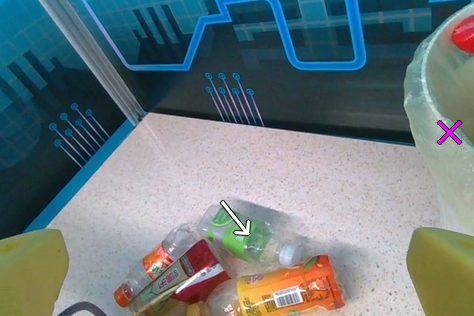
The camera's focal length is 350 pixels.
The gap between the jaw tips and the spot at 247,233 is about 425 millimetres.
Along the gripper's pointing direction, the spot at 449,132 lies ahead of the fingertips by 126 millimetres.
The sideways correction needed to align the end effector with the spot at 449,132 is 140 millimetres to the right.
